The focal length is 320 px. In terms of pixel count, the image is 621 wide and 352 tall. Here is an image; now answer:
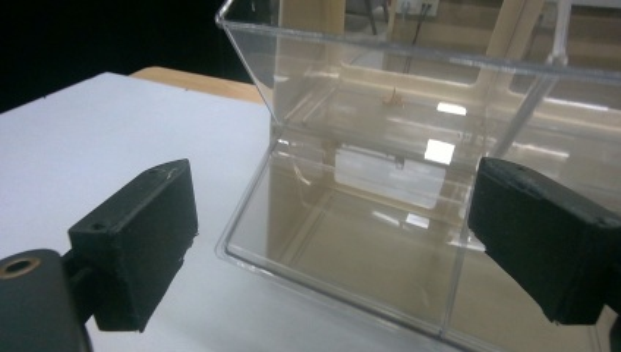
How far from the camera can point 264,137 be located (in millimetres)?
443

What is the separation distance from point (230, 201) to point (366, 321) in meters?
0.183

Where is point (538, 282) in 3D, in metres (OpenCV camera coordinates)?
(0.054, 0.025, 0.075)

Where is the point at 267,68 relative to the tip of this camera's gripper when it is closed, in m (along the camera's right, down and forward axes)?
(-0.029, -0.058, 0.040)

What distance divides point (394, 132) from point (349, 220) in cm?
14.8

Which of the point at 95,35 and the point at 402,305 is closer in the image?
the point at 402,305

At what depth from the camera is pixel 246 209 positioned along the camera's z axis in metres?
0.204

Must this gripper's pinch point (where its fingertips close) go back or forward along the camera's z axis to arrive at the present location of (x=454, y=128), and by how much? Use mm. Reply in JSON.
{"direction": "forward", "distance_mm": 48}

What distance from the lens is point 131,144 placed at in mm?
428

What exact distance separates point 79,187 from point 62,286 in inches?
14.88

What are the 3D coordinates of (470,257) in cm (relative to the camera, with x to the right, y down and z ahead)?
(14.3, 7.3, 28.2)

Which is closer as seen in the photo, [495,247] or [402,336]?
[495,247]

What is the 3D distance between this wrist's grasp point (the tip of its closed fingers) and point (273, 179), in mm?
120

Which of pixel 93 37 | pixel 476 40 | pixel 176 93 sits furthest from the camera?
pixel 93 37

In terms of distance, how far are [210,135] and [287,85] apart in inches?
12.11

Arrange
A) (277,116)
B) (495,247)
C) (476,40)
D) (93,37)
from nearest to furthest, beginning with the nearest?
(495,247), (277,116), (476,40), (93,37)

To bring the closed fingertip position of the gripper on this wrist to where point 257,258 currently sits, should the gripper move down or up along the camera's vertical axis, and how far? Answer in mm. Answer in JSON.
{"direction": "down", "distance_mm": 44}

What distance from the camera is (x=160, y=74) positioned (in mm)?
658

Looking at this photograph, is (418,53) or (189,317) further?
(189,317)

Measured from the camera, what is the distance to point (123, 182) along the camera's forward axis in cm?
36.6

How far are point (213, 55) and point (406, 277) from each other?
1445 millimetres

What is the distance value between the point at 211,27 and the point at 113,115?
1062 millimetres

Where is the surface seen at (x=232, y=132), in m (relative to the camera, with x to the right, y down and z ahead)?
(-0.110, -0.061, 0.450)

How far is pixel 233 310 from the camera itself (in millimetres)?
248

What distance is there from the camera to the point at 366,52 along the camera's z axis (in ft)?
0.395

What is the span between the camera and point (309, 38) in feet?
0.401

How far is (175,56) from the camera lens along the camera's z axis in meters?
1.479
